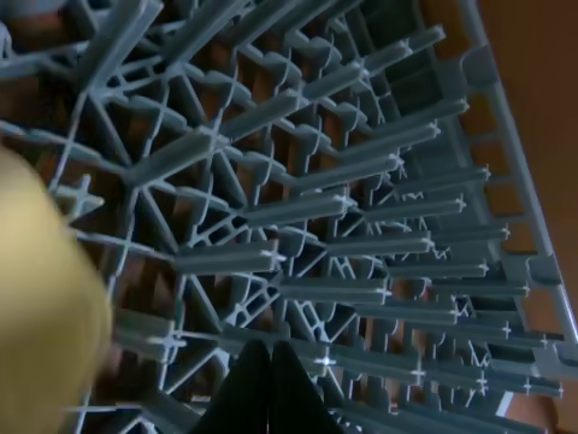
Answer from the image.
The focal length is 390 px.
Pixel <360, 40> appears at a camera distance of 356 mm.
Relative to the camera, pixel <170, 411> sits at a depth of 184 mm.
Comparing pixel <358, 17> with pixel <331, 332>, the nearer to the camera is pixel <331, 332>.
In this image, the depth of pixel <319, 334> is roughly 279 mm.
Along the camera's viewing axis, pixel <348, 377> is 294 mm out.
